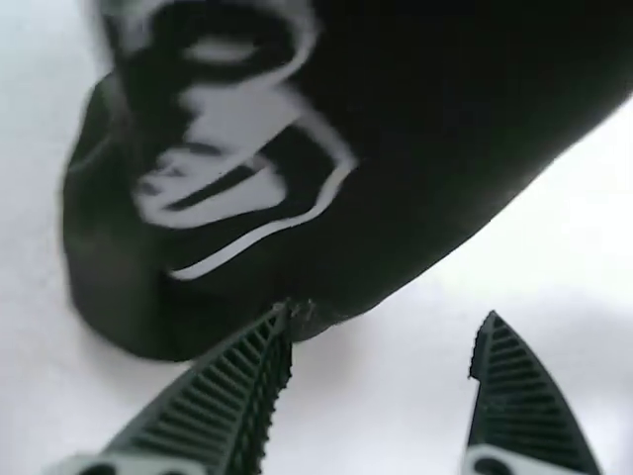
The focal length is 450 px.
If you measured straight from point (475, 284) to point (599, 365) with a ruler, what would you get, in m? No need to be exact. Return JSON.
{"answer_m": 0.07}

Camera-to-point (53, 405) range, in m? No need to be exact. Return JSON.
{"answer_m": 0.24}

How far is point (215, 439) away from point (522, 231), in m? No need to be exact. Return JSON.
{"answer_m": 0.19}

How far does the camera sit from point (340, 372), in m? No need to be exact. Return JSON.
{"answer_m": 0.23}

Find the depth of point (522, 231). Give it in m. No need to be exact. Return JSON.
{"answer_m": 0.23}

